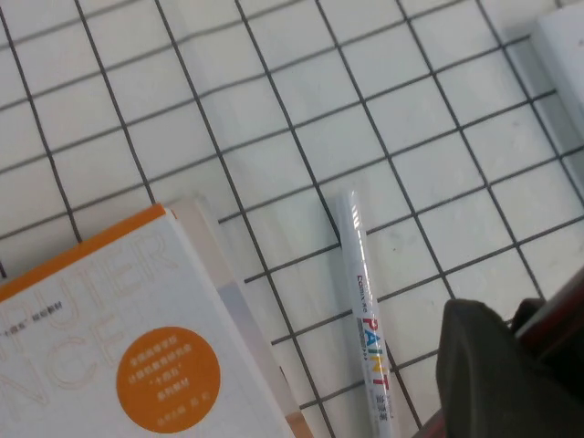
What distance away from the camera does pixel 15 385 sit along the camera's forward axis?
0.27 metres

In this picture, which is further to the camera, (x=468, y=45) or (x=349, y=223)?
(x=468, y=45)

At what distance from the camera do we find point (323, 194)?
33.3cm

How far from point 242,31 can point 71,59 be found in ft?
0.36

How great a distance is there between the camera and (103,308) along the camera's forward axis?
278 mm

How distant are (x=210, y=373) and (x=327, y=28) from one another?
0.22m

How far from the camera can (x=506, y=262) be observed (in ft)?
1.07

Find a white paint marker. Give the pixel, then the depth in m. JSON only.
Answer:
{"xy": [365, 321], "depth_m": 0.305}

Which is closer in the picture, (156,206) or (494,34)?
(156,206)

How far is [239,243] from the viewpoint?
32.7cm

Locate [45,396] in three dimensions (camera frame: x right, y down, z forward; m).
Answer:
(-0.117, 0.083, 0.272)

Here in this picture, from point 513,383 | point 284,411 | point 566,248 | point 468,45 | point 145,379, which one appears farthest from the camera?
point 468,45

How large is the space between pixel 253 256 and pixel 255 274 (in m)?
0.01

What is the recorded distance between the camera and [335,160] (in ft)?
1.11

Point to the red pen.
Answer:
(564, 309)

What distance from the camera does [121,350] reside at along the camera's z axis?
275mm

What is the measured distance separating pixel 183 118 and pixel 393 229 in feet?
0.48

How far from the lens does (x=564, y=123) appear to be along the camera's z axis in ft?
1.11

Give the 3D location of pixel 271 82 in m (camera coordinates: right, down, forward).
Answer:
(-0.009, -0.090, 0.347)
